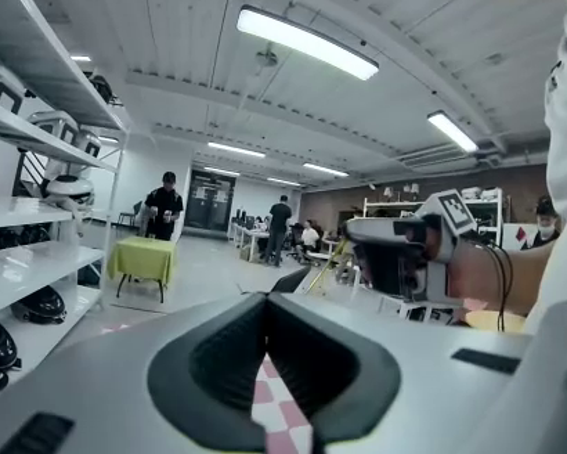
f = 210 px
Of the two, the surface at (221, 267) and the surface at (282, 51), which is closest to the camera?
=> surface at (282, 51)
Which one is closer to the lens, the surface at (89, 143) or the surface at (172, 284), in this image?
=> surface at (89, 143)
What distance is the surface at (320, 150) from the camera at (m)? Number only.
=> 4.47
how far the surface at (320, 150) from the surface at (172, 284)
Report lengths in m. Number only.
=> 3.94
Depth order question: does the surface at (342, 129) come after the surface at (277, 137) going away from the camera?
=> no
What's the distance between the surface at (221, 267) and the surface at (89, 143) (m)? Number only.
=> 3.32
